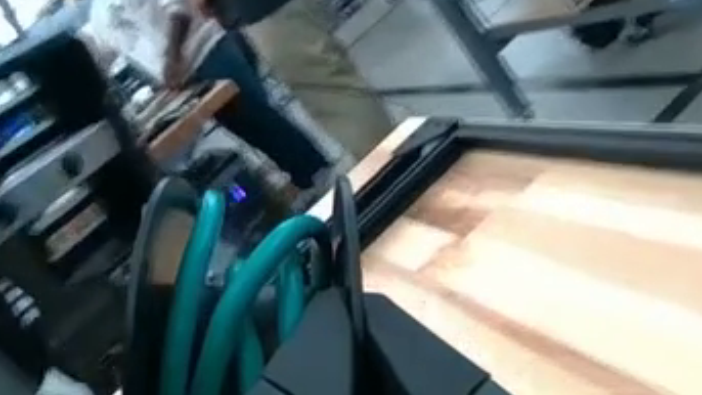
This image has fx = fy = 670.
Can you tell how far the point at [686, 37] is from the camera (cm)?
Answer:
217 cm
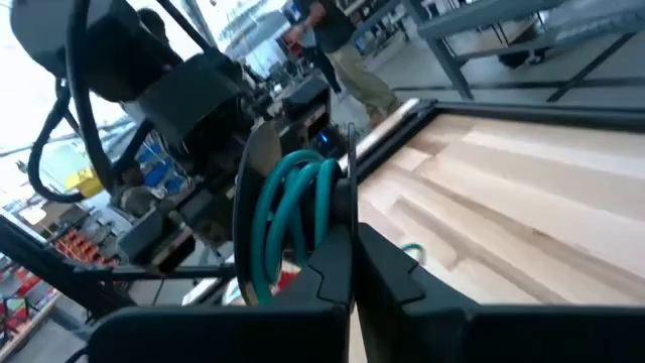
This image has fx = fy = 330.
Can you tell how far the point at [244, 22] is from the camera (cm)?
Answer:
450 cm
